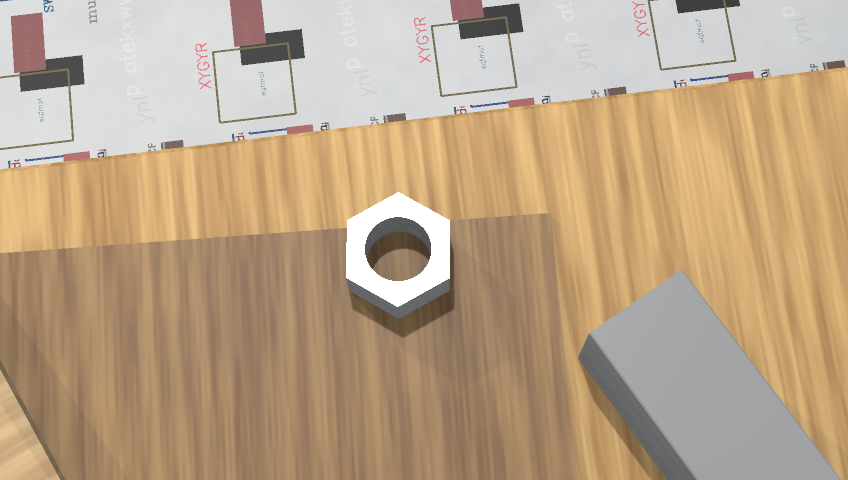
How far is the surface at 682,325 to the nut @ 391,221? Report lengths in meters. Answer in a sentence. -> The Euclidean distance from the surface at 682,325 to the nut @ 391,221 measures 0.097 m.
The surface at 440,425 from the surface at 736,7, distance? Report lengths in meters. Answer in a sentence. -> The surface at 440,425 and the surface at 736,7 sit about 0.799 m from each other.
What's the camera's distance to the nut @ 391,221? Report lengths in meters. Answer in a sentence. -> The nut @ 391,221 appears at a camera distance of 0.499 m.
Compute the depth of the surface at 736,7 in camera coordinates. Report lengths in meters. Answer in a sentence. -> The distance between the camera and the surface at 736,7 comes out to 1.221 m.
Of the surface at 237,14 and the surface at 322,271, which is a longer way from the camera? Answer in a sentence. -> Between the surface at 237,14 and the surface at 322,271, the greater distance from the camera belongs to the surface at 237,14.
Please tell me the depth of the surface at 397,299 as seen from the camera. Report lengths in meters. Answer in a sentence. -> The range from the camera to the surface at 397,299 is 0.488 m.
Where along the depth axis is the surface at 721,7, counting from the camera? Report lengths in meters. Answer in a sentence. -> Seen from the camera, the surface at 721,7 lies at a depth of 1.221 m.
What is the true 3D distance from the surface at 721,7 to the surface at 397,299? Report lengths in meters. Answer in a sentence. -> The distance separating the surface at 721,7 and the surface at 397,299 is roughly 0.795 m.
